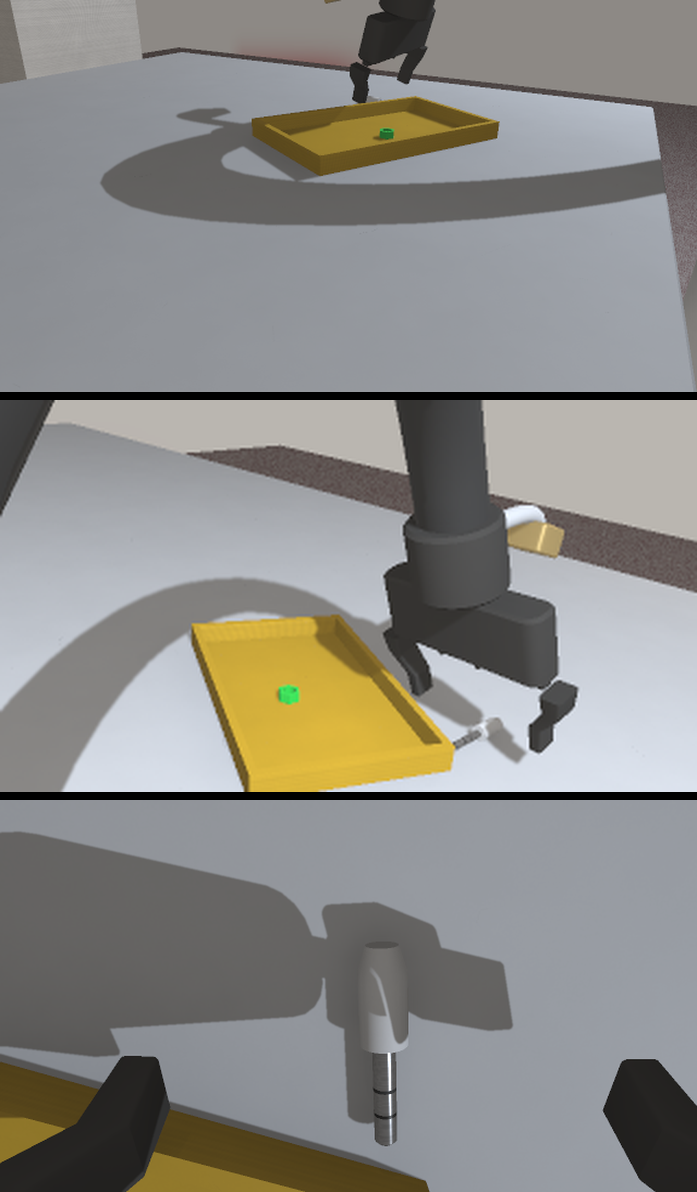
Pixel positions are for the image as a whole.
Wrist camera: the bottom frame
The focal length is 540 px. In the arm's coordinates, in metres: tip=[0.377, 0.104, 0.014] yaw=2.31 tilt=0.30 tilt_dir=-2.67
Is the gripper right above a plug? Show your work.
Plug: at (383, 1026)
Where the gripper would land: (380, 1061)
Gap right in the picture ≈ 0.000 m
Gap up in the picture ≈ 0.011 m
Picture right, in the arm's axes = (cos(yaw), sin(yaw)) = (cos(2.31), sin(2.31)) = (-0.674, 0.739)
Picture up, in the arm's axes = (-sin(yaw), cos(yaw)) = (-0.739, -0.674)
Move = gap right × picture right + gap up × picture up = 0.000 × (-0.674, 0.739) + 0.011 × (-0.739, -0.674) = (-0.008, -0.007) m
Goal = tip + move = (0.377, 0.104) + (-0.008, -0.007) = (0.369, 0.097) m
Distance to move = √((-0.008)² + (-0.007)²) = 0.011 m
Lined up (within 0.02 m)? 0.011 < 0.02, so yes
